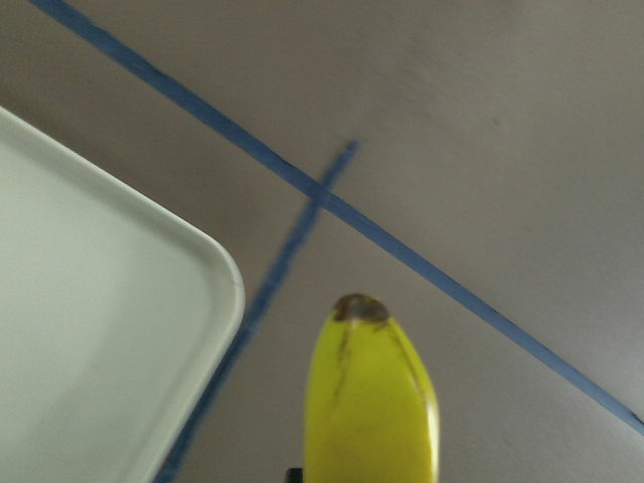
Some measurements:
**what is distance of the spot at pixel 22,84 to the camera
A rough figure will do. Answer in a sentence.**
The spot at pixel 22,84 sits 22 centimetres from the camera.

**depth from camera for the spot at pixel 209,74
A rough figure will do. Answer in a sentence.**
In this image, the depth of the spot at pixel 209,74 is roughly 25 centimetres.

**Which sits in front relative to the camera, the spot at pixel 369,250 or the spot at pixel 610,264? Answer in a sentence.**
Of the spot at pixel 369,250 and the spot at pixel 610,264, the one in front from the camera's view is the spot at pixel 369,250.

**How far back from the lens is the spot at pixel 535,423? A rough figure will do. Answer in a sentence.**
Looking through the camera, the spot at pixel 535,423 is about 34 centimetres away.

**How far is the spot at pixel 157,188 from me, looking through this camera? A rough figure will do. Answer in a sentence.**
The spot at pixel 157,188 has a depth from the camera of 24 centimetres.

**the depth at the spot at pixel 449,326? A rough figure will do. Answer in a sentence.**
The spot at pixel 449,326 appears at a camera distance of 31 centimetres.

